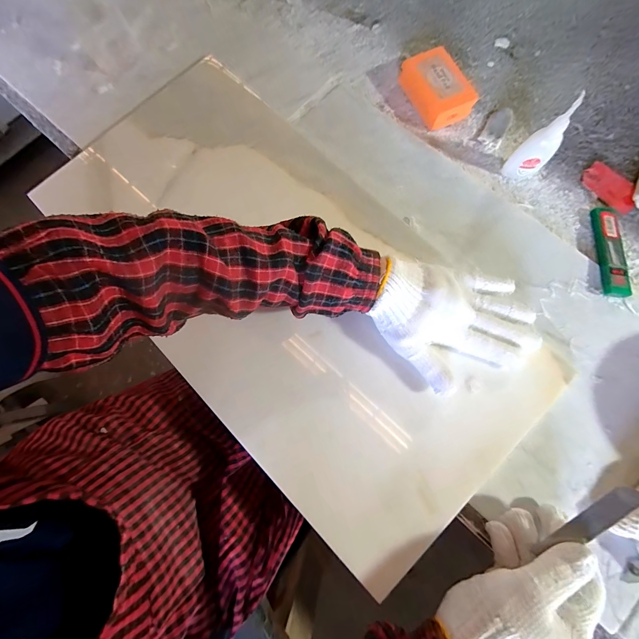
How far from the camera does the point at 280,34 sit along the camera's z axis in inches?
17.26

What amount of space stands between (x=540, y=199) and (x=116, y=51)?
1.994 ft

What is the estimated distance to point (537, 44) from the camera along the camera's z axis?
0.432 meters

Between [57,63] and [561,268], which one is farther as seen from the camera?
[57,63]

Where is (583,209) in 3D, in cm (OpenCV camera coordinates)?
(32.7, -13.6, 37.5)

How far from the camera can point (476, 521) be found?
31.3cm

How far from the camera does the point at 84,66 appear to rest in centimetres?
45.2

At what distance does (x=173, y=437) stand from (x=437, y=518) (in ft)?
1.048

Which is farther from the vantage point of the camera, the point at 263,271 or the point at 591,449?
the point at 591,449

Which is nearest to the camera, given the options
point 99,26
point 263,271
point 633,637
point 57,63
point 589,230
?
point 263,271

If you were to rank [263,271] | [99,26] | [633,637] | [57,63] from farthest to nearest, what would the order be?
[57,63] > [99,26] > [633,637] > [263,271]

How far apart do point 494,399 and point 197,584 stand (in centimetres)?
37.2

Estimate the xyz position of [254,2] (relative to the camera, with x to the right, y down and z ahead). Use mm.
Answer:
(-98, -475, 455)

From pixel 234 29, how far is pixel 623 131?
0.557 metres

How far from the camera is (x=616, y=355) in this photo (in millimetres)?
330

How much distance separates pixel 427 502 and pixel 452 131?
1.457 feet

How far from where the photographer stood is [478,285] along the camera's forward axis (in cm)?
32.0

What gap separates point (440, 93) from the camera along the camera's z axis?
1.262ft

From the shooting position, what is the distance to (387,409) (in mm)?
326

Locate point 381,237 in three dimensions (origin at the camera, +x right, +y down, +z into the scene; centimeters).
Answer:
(7.3, -9.7, 35.8)

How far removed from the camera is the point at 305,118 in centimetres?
40.8

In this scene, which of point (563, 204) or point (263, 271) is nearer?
point (263, 271)

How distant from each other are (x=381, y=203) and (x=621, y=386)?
1.084 feet
